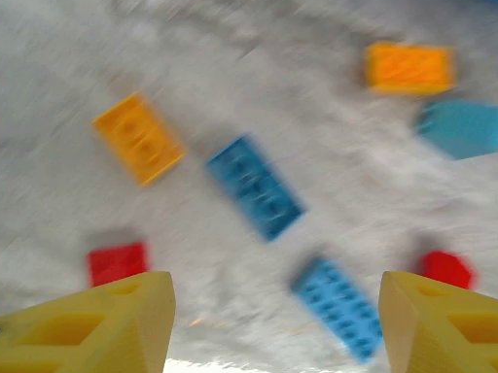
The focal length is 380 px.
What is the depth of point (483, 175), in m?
0.303
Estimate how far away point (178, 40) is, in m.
0.262
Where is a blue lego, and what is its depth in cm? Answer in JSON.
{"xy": [245, 177], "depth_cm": 23.7}
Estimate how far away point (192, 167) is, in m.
0.249
